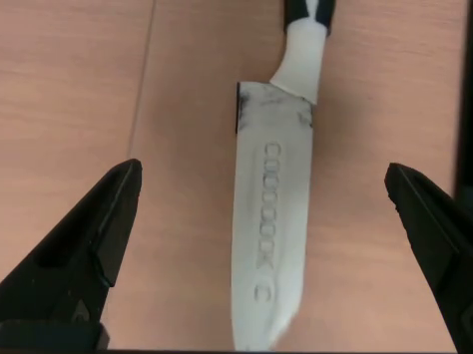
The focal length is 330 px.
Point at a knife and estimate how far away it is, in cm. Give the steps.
Location: (275, 104)
Edges: (236, 169), (309, 178)
Span in the image = √((309 - 236)² + (178 - 169)²) = 74 px
Real span ≈ 4.4 cm
Depth = focal length × real span / span in the image = 330 × 4.4 / 74 = 19.6 cm
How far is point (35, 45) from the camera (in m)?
0.212
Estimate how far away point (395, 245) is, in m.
0.195
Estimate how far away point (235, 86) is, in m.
0.208
